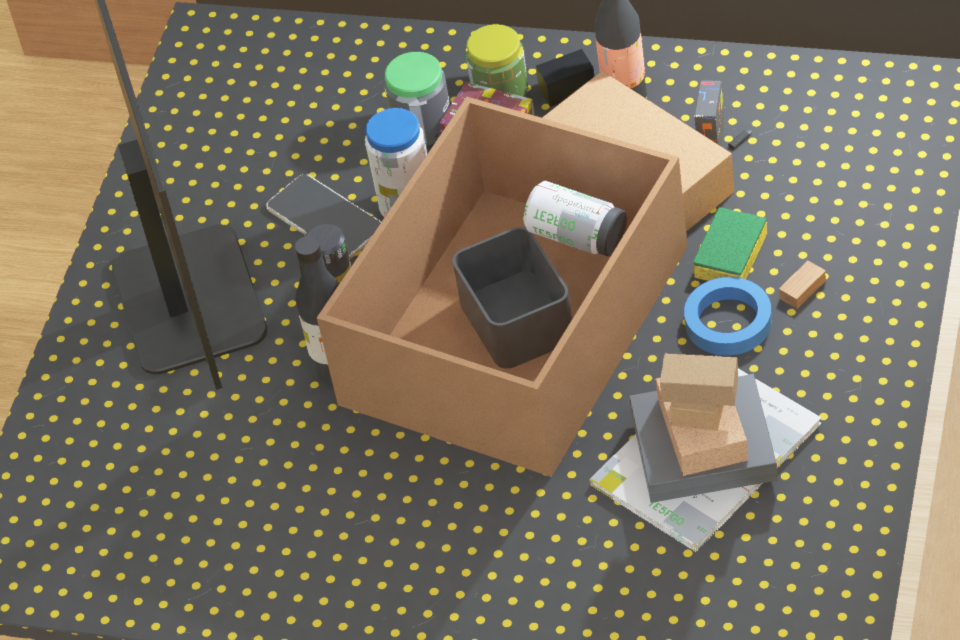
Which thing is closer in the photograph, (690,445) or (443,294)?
(690,445)

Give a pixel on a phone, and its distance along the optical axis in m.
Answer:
(321,208), 3.902 m

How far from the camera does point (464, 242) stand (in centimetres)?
383.9

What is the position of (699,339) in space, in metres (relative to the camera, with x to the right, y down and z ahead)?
(0.274, 0.024, 3.669)

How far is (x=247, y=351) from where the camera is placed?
3.766 metres

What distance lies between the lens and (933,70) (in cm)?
394.7

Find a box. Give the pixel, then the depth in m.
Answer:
[710,111], 3.826 m

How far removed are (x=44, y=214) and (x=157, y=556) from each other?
57.42 inches

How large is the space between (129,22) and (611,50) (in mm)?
1398

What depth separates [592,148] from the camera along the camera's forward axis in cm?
371.9

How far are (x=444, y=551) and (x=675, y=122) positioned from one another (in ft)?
2.259

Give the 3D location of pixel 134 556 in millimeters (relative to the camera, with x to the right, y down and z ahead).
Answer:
(-420, 288, 3573)

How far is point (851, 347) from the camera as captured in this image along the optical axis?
3655 mm

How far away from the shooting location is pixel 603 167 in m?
3.737

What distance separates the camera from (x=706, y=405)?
11.373 feet

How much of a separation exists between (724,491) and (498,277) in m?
0.456

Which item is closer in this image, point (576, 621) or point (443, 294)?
point (576, 621)

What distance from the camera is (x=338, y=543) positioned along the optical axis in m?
3.550
